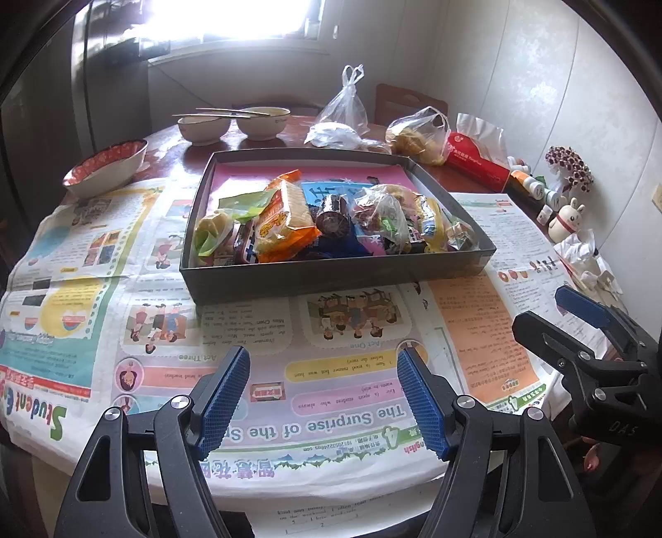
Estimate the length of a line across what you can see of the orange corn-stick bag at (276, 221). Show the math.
Actual span ≈ 4.5 cm
Edges: (255, 231), (308, 209)
Span in pixels = √((308 - 255)² + (231 - 209)²) = 57 px
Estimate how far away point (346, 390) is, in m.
0.160
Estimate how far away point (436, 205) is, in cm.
27.3
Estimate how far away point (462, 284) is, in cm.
24.5
